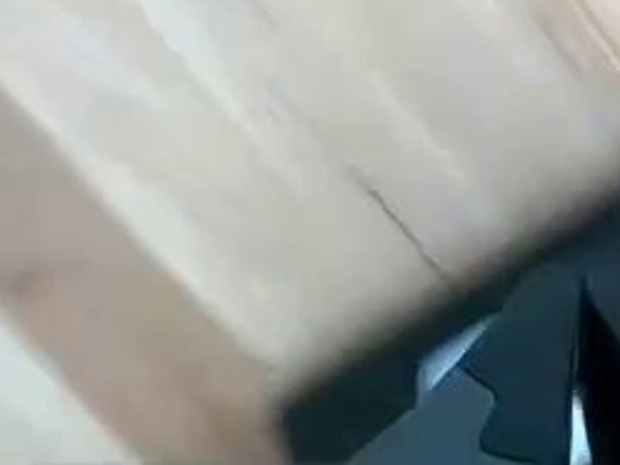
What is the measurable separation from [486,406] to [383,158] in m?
0.208

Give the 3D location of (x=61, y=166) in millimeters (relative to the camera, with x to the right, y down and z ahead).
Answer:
(-74, -21, 273)

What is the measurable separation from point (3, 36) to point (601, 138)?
0.193 meters

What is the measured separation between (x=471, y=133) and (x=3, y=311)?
154 millimetres

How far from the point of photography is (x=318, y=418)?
25.6 cm

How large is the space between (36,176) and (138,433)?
0.282ft

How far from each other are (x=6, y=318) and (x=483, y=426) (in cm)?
23.8

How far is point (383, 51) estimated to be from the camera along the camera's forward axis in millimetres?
267

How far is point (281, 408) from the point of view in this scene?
26.9cm

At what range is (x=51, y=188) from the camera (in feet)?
0.897

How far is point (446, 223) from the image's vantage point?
0.888ft

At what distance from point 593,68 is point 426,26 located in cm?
6.0

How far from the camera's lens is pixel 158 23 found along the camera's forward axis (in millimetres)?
268

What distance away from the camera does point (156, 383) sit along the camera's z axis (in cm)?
27.8

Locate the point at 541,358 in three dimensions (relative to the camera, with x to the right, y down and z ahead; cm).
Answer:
(2.1, 1.2, 7.4)

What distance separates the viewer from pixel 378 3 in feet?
0.871

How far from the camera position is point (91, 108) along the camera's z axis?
271 millimetres

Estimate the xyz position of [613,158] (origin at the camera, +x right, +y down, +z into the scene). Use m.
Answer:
(0.104, -0.025, 0.267)
